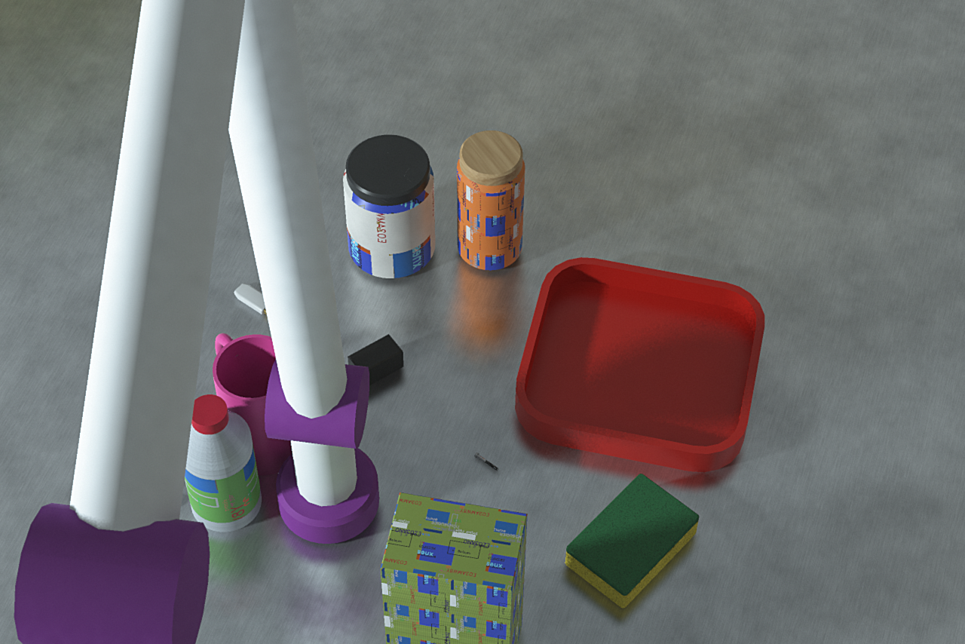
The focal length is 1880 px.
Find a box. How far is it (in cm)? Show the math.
Location: (453, 573)
Edges: (381, 567), (524, 574)
Size in the image = √((524 - 381)² + (574 - 567)²) = 143 px
Physical size ≈ 10.9 cm
Depth = focal length × physical size / size in the image = 1880 × 10.9 / 143 = 143.3 cm
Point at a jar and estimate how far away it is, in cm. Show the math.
Location: (390, 206)
Edges: (387, 134), (391, 277)
Size in the image = √((391 - 387)² + (277 - 134)²) = 143 px
Physical size ≈ 13.4 cm
Depth = focal length × physical size / size in the image = 1880 × 13.4 / 143 = 176.2 cm
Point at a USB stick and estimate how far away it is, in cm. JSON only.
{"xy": [251, 298], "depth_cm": 171.6}
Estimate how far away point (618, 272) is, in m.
1.716
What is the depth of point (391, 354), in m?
1.656
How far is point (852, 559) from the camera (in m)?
1.566
